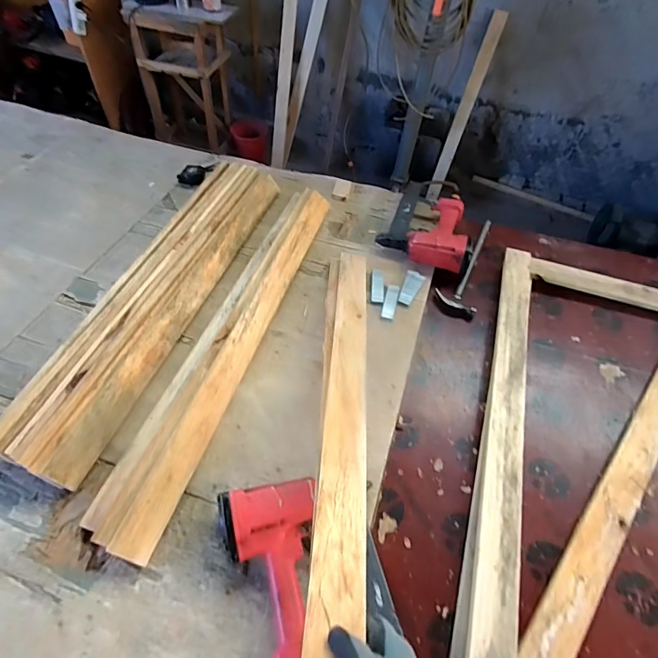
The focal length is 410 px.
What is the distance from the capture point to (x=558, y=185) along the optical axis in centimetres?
238.8

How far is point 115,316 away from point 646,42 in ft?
8.16

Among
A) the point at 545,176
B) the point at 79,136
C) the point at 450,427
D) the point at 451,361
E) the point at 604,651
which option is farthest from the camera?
the point at 545,176

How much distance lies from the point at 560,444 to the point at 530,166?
6.819 ft

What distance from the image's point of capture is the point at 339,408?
62.9 cm

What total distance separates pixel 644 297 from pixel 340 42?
6.443 ft

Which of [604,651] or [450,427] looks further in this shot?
[450,427]

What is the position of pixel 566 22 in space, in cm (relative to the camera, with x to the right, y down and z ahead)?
(107.3, -138.6, 184.5)

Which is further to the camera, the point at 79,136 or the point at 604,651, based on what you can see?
the point at 79,136

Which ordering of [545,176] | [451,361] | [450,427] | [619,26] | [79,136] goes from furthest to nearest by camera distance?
[545,176]
[619,26]
[79,136]
[451,361]
[450,427]

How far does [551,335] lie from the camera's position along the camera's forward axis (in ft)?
3.08

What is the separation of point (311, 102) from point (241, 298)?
1.92 meters

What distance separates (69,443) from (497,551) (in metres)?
0.69

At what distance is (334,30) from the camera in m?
2.11

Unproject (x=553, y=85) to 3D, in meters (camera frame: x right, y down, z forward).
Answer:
(1.133, -1.224, 2.057)

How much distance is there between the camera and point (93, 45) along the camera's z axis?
2.00 meters

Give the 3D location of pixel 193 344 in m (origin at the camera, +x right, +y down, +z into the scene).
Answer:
(-0.293, 0.033, 0.882)

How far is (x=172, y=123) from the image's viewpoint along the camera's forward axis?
243.3 centimetres

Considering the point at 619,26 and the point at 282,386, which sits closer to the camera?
the point at 282,386

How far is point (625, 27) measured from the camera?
1818 mm

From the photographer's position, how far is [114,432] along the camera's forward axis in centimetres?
72.6

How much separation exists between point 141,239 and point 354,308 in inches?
24.81

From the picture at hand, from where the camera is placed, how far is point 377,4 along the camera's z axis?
1792mm
